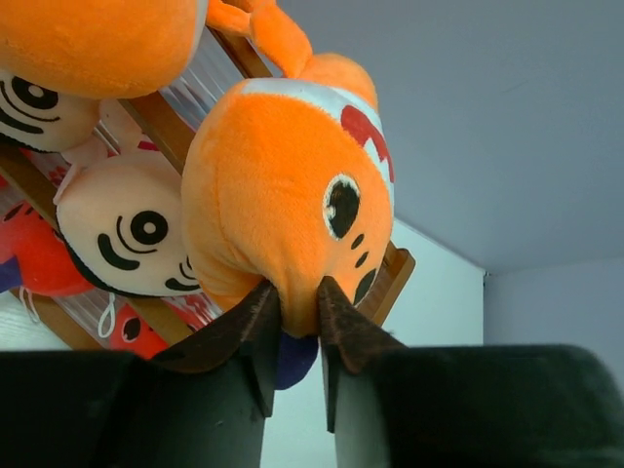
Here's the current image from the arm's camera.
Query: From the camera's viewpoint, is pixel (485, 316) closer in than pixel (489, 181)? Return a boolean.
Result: False
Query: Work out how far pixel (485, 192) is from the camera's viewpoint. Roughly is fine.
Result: Approximately 66 centimeters.
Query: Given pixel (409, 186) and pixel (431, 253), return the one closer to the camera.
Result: Pixel (409, 186).
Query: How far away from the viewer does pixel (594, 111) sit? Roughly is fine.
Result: Approximately 47 centimeters.
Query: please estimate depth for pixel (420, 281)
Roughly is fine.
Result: Approximately 79 centimeters.
